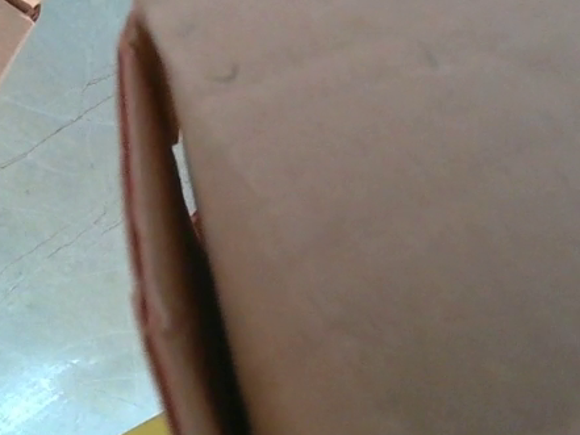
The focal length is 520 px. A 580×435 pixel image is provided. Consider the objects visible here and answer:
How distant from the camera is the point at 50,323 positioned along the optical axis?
165 mm

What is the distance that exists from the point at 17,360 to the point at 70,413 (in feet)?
0.10

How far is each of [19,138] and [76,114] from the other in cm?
1.9

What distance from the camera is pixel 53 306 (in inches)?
6.49

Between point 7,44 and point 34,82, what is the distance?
0.04m

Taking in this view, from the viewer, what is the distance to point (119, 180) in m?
0.17

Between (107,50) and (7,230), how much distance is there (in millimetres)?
63

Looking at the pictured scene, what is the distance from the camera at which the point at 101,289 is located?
0.17m

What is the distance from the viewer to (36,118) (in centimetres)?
14.9

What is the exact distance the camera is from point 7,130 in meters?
0.14

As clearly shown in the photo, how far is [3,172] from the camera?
0.15m

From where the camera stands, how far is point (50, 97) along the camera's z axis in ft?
0.49

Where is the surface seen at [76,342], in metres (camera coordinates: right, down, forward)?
(-0.073, 0.043, 0.173)

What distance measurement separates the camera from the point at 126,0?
15.9cm

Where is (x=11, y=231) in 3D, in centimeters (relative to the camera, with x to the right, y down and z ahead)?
(-8.5, 0.4, 15.2)

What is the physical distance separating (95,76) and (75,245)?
54 millimetres

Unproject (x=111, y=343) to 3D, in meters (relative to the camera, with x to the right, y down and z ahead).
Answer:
(-0.064, 0.045, 0.181)
